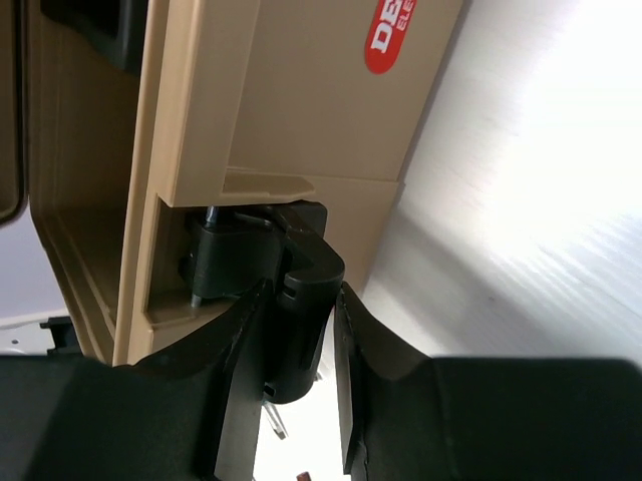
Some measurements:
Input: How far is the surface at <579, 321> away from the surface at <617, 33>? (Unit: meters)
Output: 0.134
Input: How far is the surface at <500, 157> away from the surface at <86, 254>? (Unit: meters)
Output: 0.305
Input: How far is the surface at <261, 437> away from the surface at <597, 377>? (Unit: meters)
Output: 0.433
